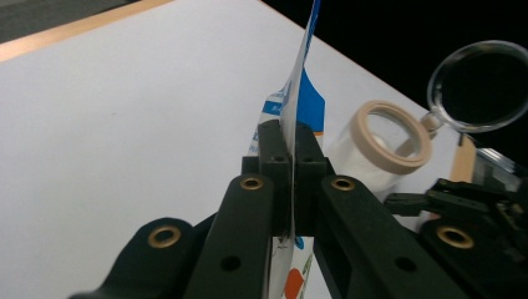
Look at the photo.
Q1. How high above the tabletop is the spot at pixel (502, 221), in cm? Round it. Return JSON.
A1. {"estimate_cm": 10}

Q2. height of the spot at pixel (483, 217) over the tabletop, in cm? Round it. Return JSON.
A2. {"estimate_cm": 9}

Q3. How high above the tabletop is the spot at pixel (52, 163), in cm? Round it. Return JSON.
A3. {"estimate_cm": 0}

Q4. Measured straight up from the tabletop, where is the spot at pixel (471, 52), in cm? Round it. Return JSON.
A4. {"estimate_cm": 16}

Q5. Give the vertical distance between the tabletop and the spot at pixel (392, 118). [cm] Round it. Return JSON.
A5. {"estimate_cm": 8}

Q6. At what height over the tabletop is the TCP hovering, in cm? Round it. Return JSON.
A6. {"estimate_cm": 17}

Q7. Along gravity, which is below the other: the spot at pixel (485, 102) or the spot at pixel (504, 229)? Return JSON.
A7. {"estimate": "spot at pixel (504, 229)"}

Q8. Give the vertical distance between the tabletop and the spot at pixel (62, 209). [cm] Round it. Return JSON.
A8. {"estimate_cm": 0}

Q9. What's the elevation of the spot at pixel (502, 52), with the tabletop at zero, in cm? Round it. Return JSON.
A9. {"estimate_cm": 17}

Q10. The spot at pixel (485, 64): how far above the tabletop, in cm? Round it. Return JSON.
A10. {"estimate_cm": 16}

